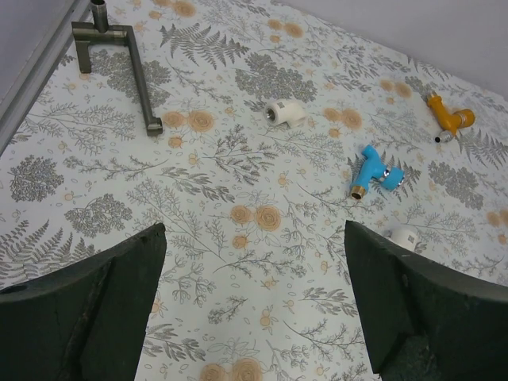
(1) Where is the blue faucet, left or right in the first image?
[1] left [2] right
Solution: 2
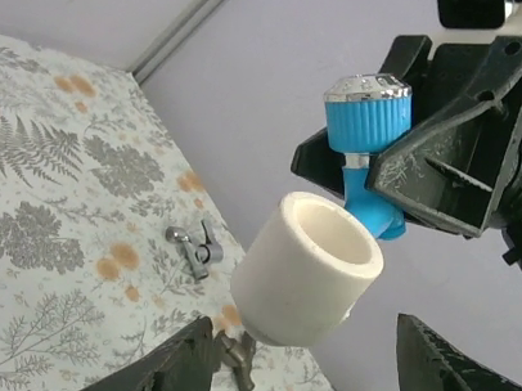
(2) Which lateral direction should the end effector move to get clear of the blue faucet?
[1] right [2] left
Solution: 2
